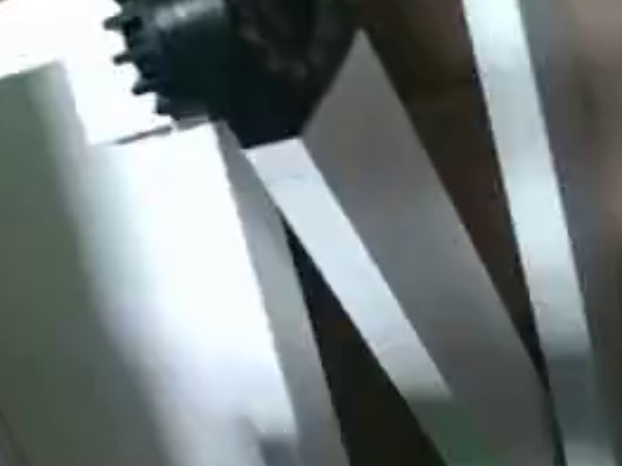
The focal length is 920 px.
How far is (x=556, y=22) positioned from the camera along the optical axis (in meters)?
0.26

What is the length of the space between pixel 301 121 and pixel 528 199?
9.5 centimetres

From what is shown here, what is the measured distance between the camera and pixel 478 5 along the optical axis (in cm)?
24.8

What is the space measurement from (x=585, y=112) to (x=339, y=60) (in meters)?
0.11

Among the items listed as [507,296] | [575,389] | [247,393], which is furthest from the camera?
[507,296]

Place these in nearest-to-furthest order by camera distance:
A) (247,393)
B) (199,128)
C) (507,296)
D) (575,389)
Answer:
(199,128)
(247,393)
(575,389)
(507,296)

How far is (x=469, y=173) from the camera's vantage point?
0.987 ft

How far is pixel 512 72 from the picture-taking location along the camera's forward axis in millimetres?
248

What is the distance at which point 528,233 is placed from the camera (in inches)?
10.10

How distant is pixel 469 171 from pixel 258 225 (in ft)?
0.40

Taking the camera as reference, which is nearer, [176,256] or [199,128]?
[199,128]

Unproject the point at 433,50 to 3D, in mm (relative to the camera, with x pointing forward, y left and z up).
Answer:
(299, -39, 58)

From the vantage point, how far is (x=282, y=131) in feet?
0.60

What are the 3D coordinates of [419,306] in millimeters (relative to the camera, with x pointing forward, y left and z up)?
(213, -25, -17)

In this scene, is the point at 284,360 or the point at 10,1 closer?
the point at 284,360

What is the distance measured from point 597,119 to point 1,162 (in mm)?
171

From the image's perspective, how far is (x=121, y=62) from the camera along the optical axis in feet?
0.60

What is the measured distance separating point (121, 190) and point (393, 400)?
15.6cm

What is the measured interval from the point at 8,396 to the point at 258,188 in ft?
0.43

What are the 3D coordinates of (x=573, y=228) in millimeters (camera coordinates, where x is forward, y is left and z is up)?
(255, -71, 1)

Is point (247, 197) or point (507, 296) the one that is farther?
point (507, 296)

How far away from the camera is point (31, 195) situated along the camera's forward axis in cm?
24.5

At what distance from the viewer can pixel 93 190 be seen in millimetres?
230
